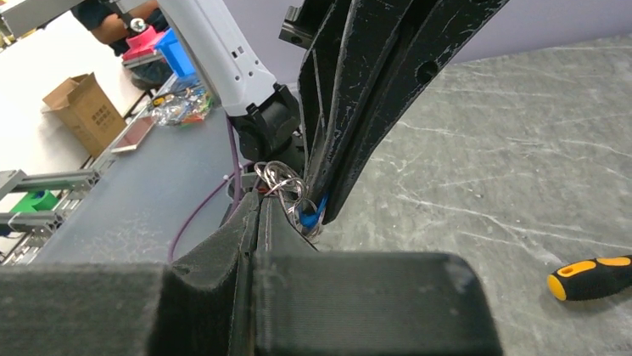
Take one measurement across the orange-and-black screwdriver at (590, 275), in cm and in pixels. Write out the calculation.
Actual size ≈ 3.1 cm
Opposite edges: (588, 259), (593, 299)
Size in the image = sqrt((593 - 588)^2 + (299 - 259)^2) = 40 px
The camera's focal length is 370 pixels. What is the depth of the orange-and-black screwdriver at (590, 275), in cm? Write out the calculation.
Depth = focal length * actual size / size in the image = 370 * 3.1 / 40 = 28.7 cm
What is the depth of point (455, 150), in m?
0.488
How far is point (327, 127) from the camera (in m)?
0.160
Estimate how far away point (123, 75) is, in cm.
311.9
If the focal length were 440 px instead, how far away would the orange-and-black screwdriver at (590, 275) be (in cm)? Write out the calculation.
Depth = focal length * actual size / size in the image = 440 * 3.1 / 40 = 34.1 cm
